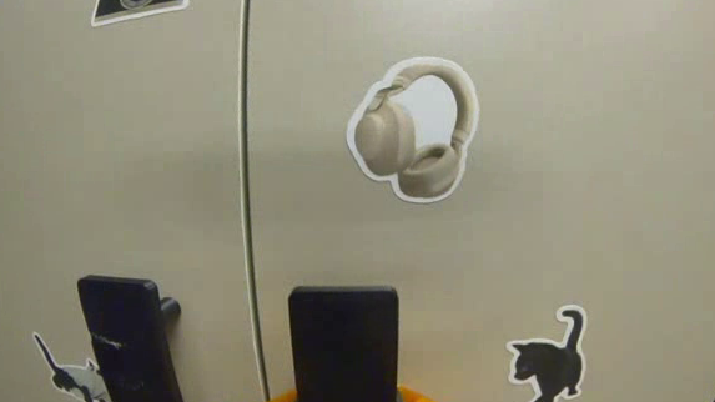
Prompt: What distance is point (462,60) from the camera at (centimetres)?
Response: 13

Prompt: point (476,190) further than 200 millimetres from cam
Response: no

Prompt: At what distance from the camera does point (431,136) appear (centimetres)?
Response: 13

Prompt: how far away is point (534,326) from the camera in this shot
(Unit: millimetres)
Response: 135

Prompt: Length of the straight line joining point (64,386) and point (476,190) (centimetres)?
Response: 22

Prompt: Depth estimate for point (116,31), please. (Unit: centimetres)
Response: 13

